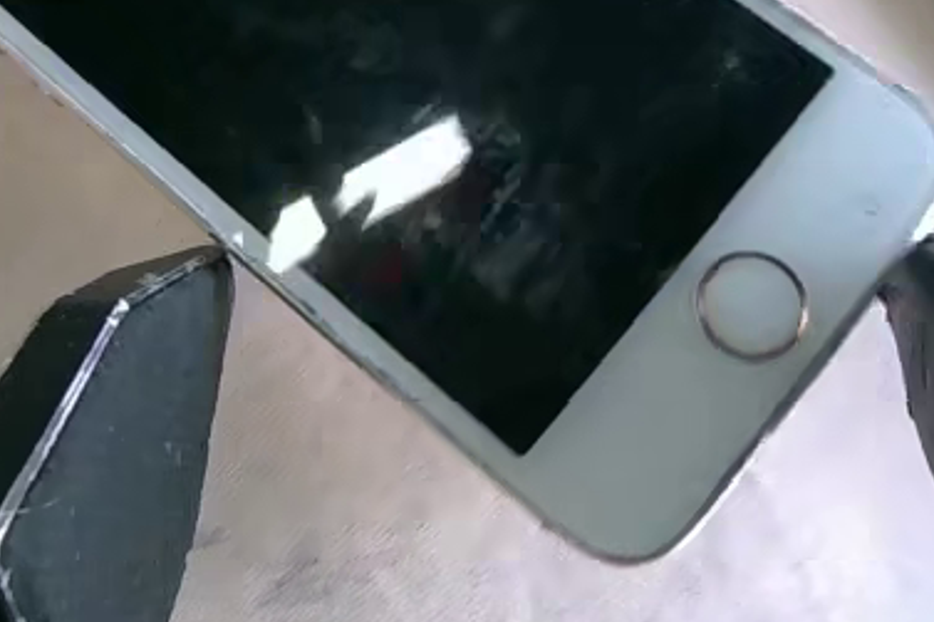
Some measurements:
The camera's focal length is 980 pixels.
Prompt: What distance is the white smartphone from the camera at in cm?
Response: Roughly 9.8 cm.

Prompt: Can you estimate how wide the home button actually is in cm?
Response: Roughly 1.0 cm.

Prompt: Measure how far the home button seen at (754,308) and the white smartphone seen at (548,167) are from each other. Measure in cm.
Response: Roughly 2.4 cm.

